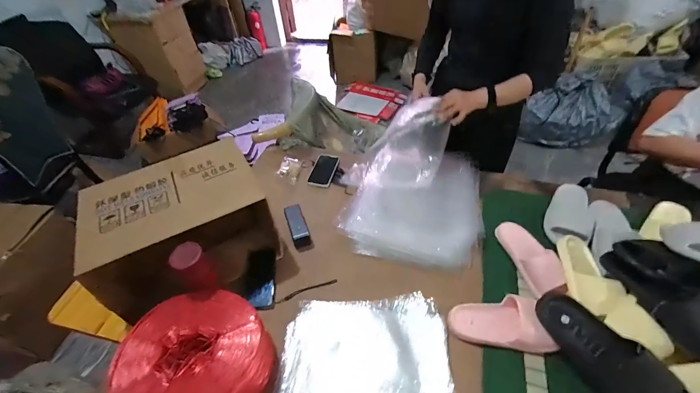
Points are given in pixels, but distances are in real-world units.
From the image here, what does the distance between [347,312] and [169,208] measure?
479 mm

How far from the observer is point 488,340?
715mm

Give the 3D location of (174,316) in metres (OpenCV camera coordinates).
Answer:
(-0.379, 0.258, 0.685)

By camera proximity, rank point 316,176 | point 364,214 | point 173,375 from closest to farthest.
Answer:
1. point 173,375
2. point 364,214
3. point 316,176

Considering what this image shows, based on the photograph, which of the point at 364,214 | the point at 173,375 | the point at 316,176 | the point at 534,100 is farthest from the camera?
the point at 534,100

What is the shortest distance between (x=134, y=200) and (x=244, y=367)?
1.557 feet

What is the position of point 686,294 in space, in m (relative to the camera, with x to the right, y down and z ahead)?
(0.663, 0.194, 0.652)

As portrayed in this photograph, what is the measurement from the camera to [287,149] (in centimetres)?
127.1

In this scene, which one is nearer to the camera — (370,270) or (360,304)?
(360,304)

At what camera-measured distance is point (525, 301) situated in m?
0.728

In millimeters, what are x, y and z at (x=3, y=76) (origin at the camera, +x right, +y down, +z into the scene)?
(-1354, -470, 1227)

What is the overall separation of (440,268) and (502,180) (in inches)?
19.06

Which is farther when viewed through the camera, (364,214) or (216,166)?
(364,214)

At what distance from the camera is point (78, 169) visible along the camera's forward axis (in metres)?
1.652

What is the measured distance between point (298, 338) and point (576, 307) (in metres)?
0.598

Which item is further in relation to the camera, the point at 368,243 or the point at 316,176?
the point at 316,176

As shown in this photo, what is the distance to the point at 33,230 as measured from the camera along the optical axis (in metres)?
1.236

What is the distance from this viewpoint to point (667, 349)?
644 mm

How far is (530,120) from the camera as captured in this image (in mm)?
2356

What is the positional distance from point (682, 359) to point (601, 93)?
2106 mm

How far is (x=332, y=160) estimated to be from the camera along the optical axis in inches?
46.67

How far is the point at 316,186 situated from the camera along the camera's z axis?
1124mm

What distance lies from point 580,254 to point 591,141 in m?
1.885
